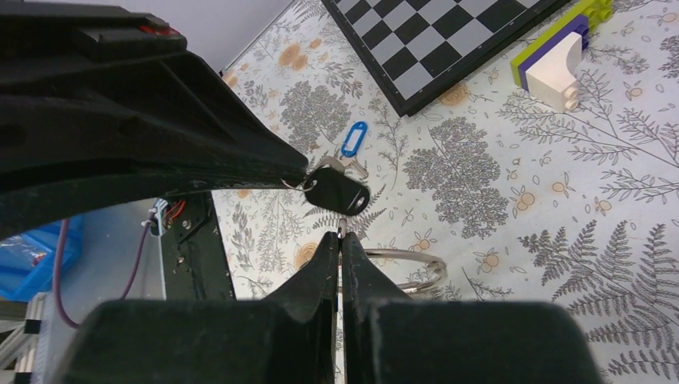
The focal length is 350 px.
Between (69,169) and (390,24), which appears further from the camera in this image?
(390,24)

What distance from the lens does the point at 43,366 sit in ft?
2.06

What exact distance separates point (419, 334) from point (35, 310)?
0.98 metres

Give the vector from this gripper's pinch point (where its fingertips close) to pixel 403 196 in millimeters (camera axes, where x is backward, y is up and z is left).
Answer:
(-205, 18, -62)

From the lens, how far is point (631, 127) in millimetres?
267

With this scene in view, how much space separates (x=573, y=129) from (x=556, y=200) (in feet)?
0.21

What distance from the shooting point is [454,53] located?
1.190 feet

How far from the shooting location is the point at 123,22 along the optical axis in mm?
139

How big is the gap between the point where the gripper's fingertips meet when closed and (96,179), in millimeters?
94

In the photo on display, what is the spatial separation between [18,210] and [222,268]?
36.9 centimetres

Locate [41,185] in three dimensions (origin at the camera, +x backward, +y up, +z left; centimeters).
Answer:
(-10.9, 0.3, 9.6)

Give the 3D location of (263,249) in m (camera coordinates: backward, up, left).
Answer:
(-0.435, -0.067, 0.100)

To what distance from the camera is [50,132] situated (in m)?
0.10

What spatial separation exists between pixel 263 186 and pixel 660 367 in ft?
0.85

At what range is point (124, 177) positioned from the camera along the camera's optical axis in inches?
5.09

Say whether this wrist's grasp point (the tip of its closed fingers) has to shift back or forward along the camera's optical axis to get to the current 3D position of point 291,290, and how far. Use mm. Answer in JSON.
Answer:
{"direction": "back", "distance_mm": 65}

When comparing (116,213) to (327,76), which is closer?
(327,76)

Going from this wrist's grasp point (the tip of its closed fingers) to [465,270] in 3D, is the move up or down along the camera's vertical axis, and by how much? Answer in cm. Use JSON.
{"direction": "down", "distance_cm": 4.5}

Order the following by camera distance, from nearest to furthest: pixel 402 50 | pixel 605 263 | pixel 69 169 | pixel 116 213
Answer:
pixel 69 169, pixel 605 263, pixel 402 50, pixel 116 213

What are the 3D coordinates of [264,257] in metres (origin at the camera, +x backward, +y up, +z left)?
(-0.429, -0.076, 0.097)

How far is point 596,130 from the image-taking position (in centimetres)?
27.9

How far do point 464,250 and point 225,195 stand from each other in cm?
36.4

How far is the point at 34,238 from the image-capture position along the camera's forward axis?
665mm

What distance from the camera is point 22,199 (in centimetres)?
10.7

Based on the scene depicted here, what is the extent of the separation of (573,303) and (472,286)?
0.07 m

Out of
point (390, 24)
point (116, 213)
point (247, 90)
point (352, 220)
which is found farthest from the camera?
point (116, 213)

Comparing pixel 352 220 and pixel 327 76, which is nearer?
pixel 352 220
